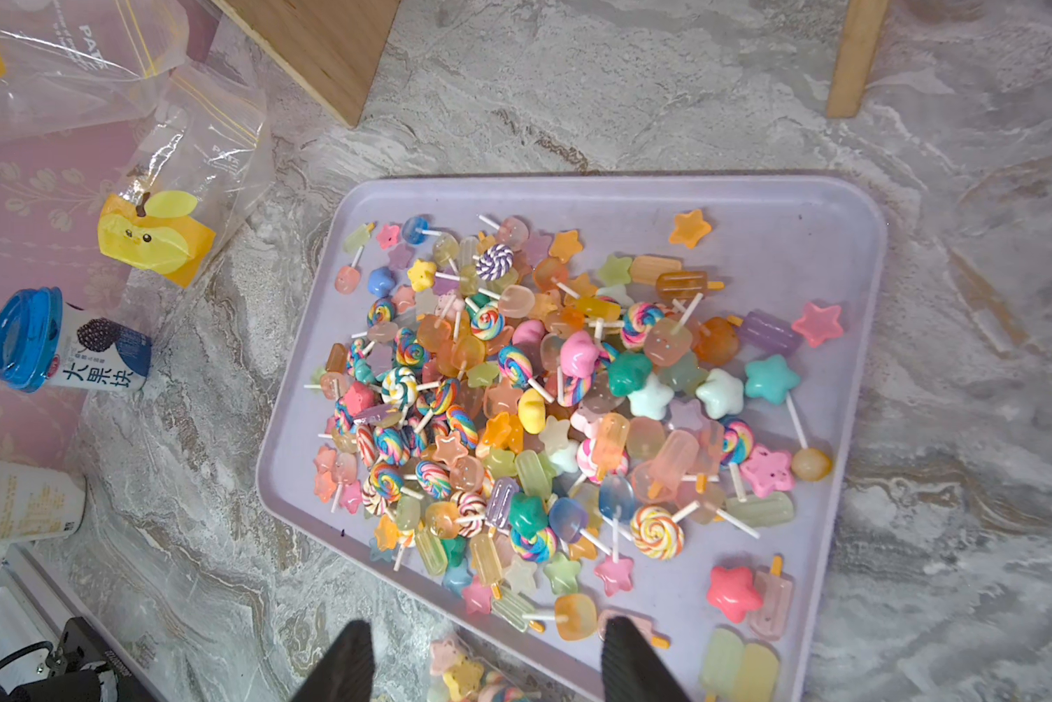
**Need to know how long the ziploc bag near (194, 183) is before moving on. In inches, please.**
Around 7.6in, longest side.

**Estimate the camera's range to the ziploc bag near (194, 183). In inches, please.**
About 17.2in from the camera.

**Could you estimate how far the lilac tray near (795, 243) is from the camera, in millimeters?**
It's 248mm away.

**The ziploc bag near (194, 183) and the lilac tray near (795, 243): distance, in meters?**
It comes to 0.483m.

